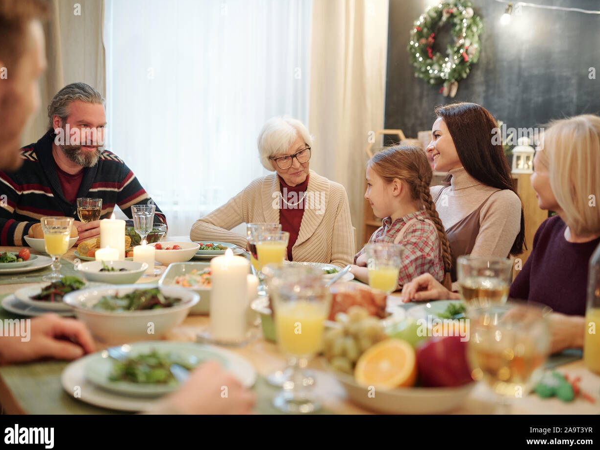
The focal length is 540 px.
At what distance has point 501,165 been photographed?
263 centimetres

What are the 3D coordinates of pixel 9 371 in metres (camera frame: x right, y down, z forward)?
(-0.57, 0.29, 1.05)

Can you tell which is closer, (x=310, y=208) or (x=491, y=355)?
(x=491, y=355)

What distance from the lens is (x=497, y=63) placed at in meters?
4.46

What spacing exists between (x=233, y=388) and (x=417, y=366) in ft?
1.02

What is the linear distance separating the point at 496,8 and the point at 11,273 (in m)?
4.19

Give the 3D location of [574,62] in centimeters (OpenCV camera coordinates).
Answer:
(198, -118, 388)

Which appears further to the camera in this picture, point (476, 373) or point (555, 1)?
point (555, 1)

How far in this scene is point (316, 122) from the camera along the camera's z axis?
17.1 feet

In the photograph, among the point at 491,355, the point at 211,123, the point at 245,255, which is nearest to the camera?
the point at 491,355

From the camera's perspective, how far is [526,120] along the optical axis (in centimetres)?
421

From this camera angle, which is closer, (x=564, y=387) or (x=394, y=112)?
(x=564, y=387)

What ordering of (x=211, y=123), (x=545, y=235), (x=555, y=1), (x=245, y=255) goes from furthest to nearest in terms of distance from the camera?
(x=211, y=123) → (x=555, y=1) → (x=245, y=255) → (x=545, y=235)

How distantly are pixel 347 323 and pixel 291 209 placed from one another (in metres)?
2.15

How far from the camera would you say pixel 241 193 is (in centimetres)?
320

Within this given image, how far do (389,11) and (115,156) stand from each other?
3560 millimetres

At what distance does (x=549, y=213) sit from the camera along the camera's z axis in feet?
12.7

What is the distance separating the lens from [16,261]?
2005 mm

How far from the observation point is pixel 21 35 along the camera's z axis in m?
0.99

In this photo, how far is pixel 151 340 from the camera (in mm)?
1216

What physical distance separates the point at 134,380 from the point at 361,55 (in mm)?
4914

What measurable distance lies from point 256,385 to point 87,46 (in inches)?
154

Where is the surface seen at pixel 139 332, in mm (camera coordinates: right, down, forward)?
(-351, 234, 1170)
